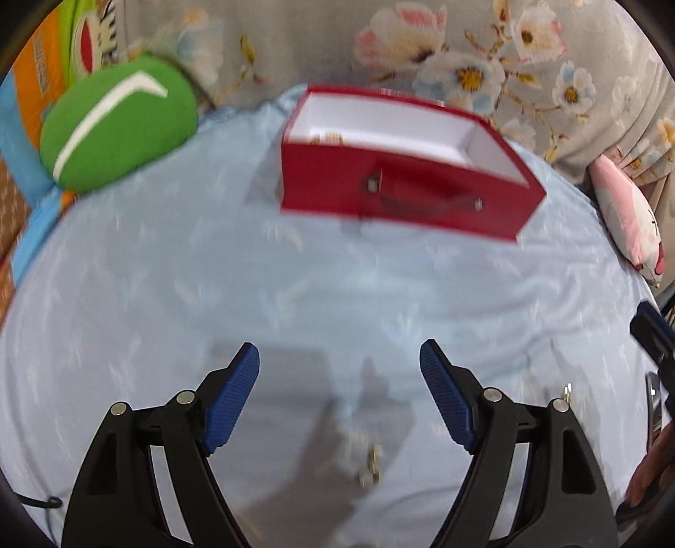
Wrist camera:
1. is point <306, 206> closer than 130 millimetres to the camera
no
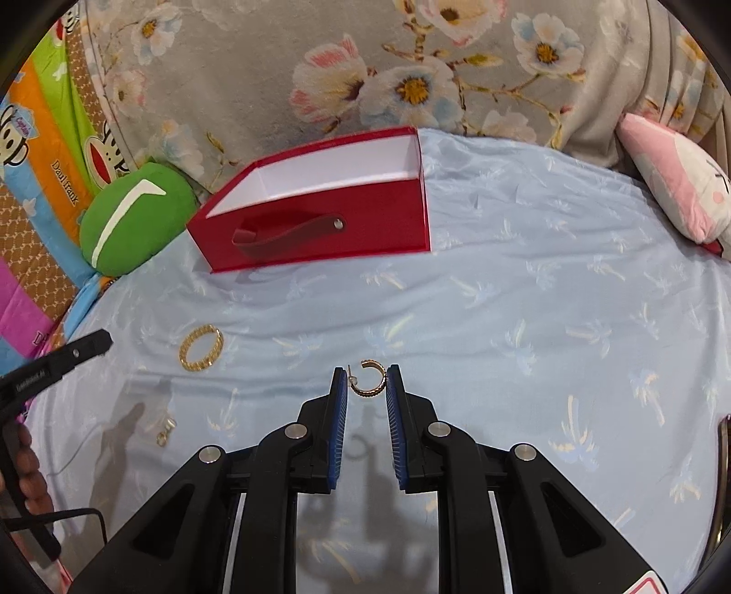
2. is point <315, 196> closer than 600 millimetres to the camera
yes
